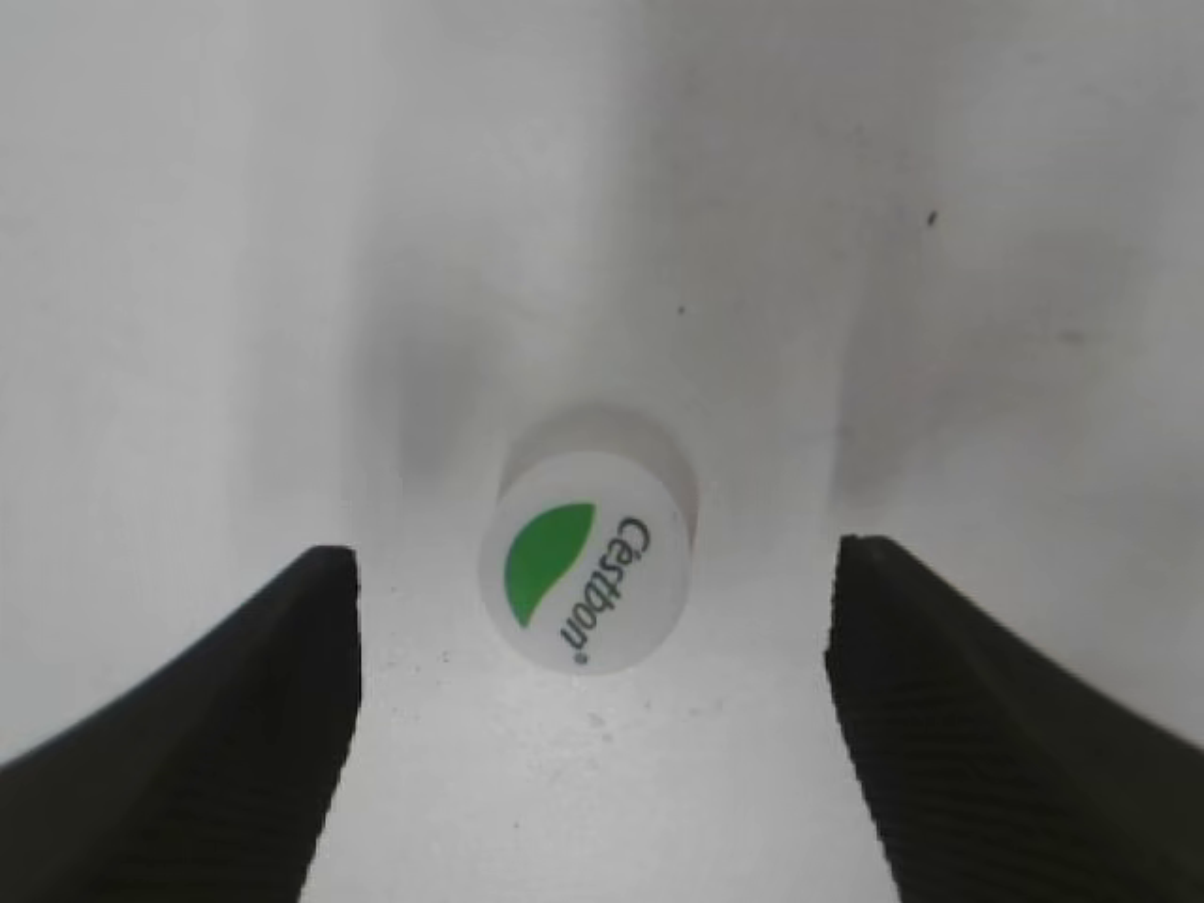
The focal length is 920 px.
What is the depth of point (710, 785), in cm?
15.0
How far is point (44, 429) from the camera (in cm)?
14.6
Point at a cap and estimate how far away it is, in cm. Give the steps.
Location: (587, 561)
Opposite edges: (560, 669), (624, 412)
Apparent span = √((624 - 560)² + (669 - 412)²) = 265 px
Physical span ≈ 3.9 cm
Depth = focal length · physical span / apparent span = 920 · 3.9 / 265 = 13.5 cm
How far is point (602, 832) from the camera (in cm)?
15.4
